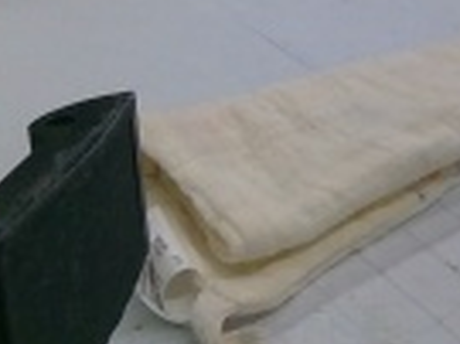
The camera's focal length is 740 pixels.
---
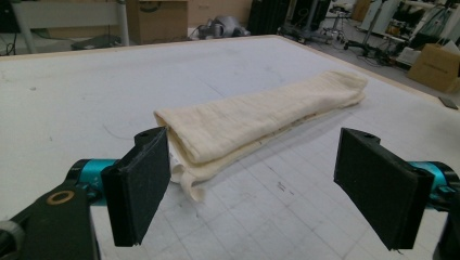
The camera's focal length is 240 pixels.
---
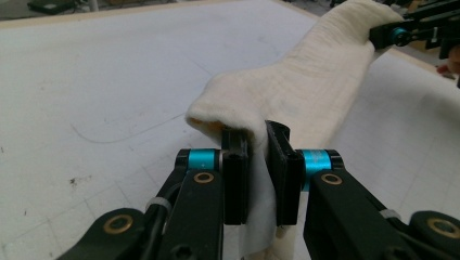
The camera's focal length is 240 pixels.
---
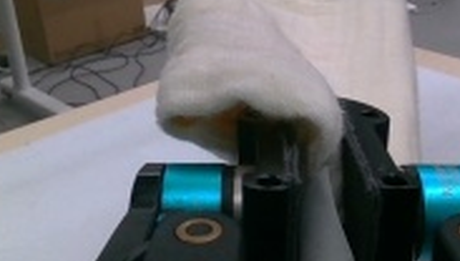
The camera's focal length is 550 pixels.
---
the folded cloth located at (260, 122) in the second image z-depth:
227 mm
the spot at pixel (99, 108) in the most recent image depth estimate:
585 mm
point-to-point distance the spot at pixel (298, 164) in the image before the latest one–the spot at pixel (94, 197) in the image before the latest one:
131 mm
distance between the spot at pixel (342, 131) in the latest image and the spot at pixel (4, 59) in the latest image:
2544 mm
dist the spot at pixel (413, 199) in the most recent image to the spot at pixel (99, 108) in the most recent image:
534 mm
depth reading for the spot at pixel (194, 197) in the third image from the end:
170 mm
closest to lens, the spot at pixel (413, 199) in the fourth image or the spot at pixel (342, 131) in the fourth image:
The spot at pixel (413, 199) in the fourth image
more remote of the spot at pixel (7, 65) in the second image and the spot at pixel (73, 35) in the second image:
The spot at pixel (73, 35) in the second image
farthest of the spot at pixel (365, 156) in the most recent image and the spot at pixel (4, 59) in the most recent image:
The spot at pixel (4, 59) in the most recent image
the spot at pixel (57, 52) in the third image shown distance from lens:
252 mm
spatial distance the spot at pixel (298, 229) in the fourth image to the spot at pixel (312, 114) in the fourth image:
21 mm
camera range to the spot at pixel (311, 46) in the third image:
225 mm
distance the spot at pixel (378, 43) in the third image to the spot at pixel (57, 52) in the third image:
349 mm
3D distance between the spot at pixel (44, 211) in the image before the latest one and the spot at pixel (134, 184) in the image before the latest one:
50 mm
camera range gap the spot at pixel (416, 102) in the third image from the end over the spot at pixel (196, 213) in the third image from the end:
224 mm
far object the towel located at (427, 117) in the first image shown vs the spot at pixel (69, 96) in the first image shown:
The spot at pixel (69, 96) in the first image shown
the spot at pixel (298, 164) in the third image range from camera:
78 mm
